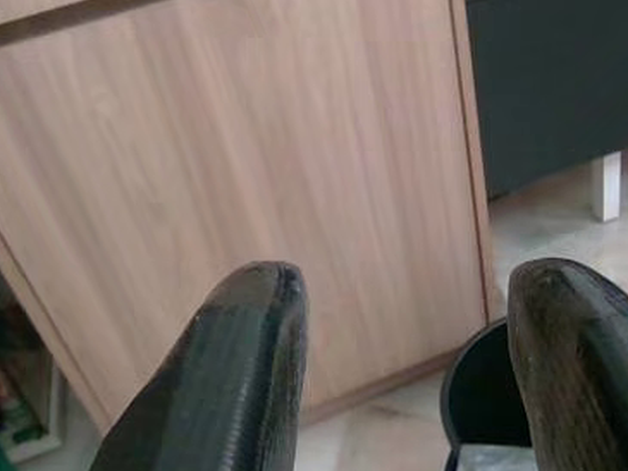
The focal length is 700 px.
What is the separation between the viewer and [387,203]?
2.980ft

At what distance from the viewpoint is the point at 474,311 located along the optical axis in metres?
1.051

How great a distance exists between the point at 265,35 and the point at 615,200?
0.896m

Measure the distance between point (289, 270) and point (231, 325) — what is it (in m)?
0.018

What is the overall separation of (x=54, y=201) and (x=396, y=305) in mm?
473

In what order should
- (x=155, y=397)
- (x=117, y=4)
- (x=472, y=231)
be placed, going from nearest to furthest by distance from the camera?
1. (x=155, y=397)
2. (x=117, y=4)
3. (x=472, y=231)

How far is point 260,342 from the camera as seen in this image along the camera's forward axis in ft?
0.240

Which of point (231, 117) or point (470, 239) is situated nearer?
point (231, 117)

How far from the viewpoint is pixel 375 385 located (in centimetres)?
107.8

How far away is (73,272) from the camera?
0.829 metres

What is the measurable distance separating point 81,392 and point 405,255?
1.493 ft

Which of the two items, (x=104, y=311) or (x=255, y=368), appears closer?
(x=255, y=368)

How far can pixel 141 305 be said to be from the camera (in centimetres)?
87.6

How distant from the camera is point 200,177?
817 millimetres

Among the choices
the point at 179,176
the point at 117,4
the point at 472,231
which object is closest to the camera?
the point at 117,4

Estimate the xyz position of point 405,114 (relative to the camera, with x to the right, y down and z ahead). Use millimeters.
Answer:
(111, -147, 853)

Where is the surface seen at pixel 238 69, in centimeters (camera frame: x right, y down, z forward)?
(-8.1, -17.9, 76.8)

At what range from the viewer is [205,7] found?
2.385 feet

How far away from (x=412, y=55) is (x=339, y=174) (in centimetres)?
16.6

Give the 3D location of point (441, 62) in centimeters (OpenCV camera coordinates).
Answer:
(15.2, -20.7, 83.5)

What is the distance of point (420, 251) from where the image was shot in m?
0.962

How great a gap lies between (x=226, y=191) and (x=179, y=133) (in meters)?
0.090
